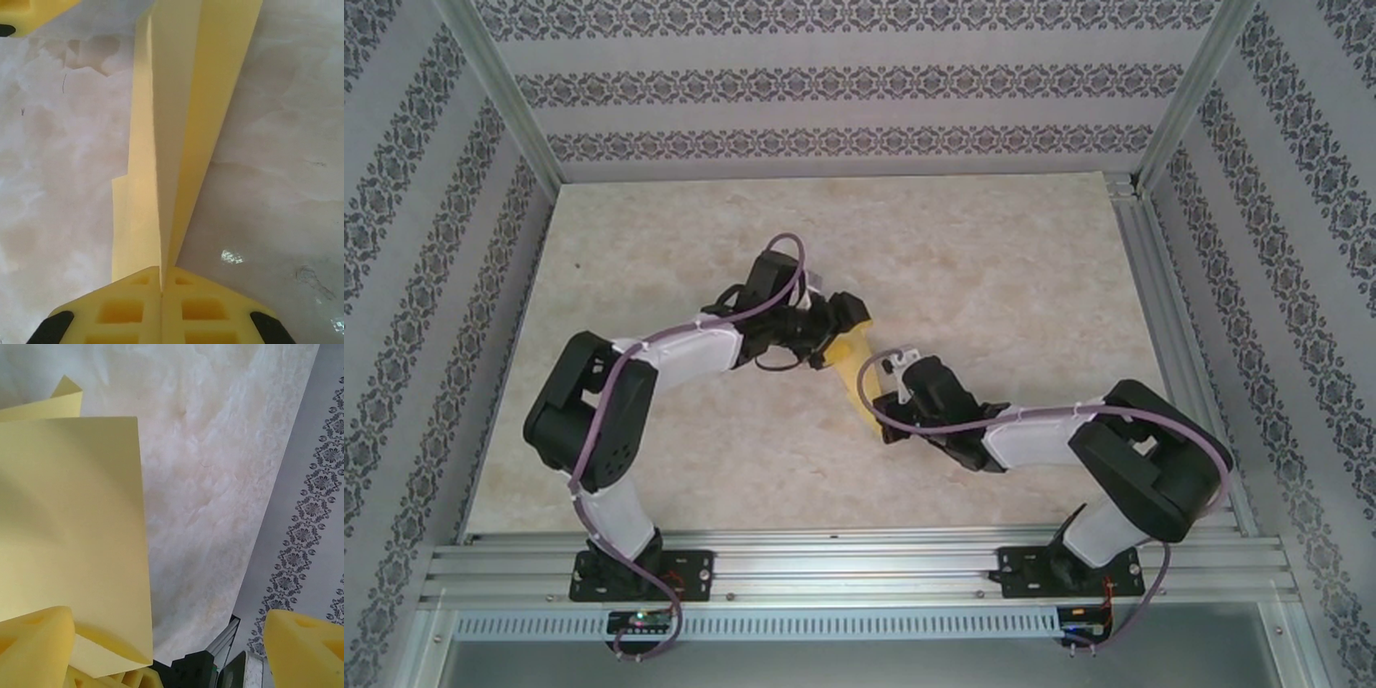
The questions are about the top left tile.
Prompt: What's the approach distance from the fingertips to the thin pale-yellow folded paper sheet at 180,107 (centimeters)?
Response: 5.7

